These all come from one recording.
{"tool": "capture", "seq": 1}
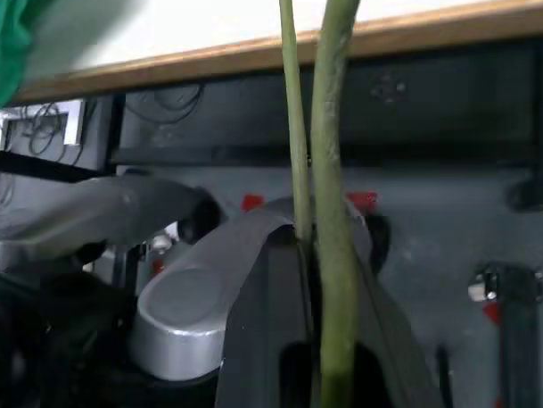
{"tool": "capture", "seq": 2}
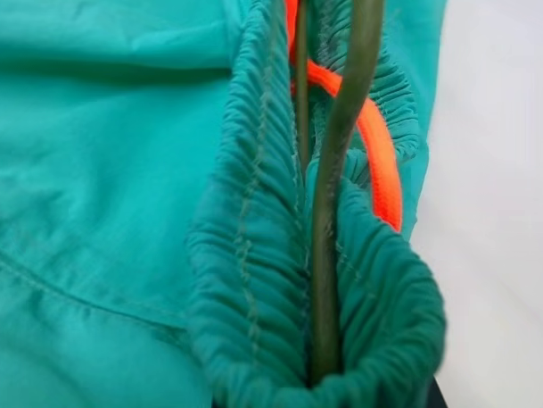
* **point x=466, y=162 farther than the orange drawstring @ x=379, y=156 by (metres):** 0.117
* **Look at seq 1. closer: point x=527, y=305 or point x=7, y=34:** point x=7, y=34
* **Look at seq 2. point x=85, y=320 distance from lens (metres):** 0.114
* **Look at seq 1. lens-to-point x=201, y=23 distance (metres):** 0.195
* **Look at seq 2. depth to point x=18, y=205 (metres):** 0.120
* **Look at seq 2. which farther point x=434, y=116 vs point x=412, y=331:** point x=434, y=116
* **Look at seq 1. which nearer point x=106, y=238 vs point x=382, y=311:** point x=382, y=311
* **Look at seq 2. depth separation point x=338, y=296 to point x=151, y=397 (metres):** 0.035
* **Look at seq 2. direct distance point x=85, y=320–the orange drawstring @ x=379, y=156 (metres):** 0.105
